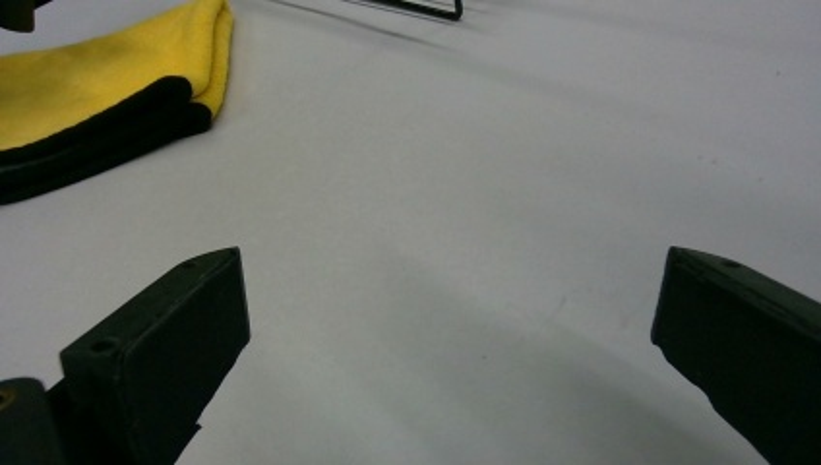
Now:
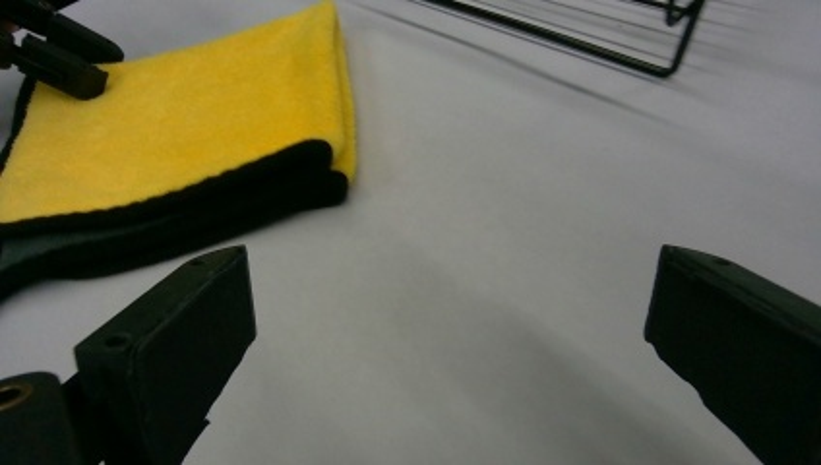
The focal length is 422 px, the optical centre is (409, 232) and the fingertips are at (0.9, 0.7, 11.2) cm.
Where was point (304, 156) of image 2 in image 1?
[168, 90]
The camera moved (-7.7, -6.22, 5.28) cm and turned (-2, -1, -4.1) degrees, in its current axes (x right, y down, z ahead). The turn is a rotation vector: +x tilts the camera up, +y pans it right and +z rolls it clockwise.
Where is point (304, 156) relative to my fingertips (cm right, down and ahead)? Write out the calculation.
Match in image 1: (168, 90)
Lens distortion: small
Without the rotation = (168, 90) rotated by (2, 1, 4.1) degrees = (186, 58)
Parallax in x = 186 − 304 = -118 px
Pixels from centre = 186 − 409 = -223 px
Depth = (focal length × move right − pixels from centre × move ahead) / parallax = (422 × (-7.7) − (-223) × 5.28) / (-118) = (-3249.4 − (-1177.44)) / (-118) = -2071.96 / (-118) = 17.6 cm
Right of the camera = (x − centre x) × depth / focal length = (304 − 409) × 17.6 / 422 = -4.4 cm
Down from the camera = (y − centre y) × depth / focal length = (156 − 232) × 17.6 / 422 = -3.2 cm
From the fingertips = (right, down, depth) − fingertips = (-4.4, -3.2, 17.6) − (0.9, 0.7, 11.2) = (-5.3, -3.9, 6.4) cm
Between the fingers? no
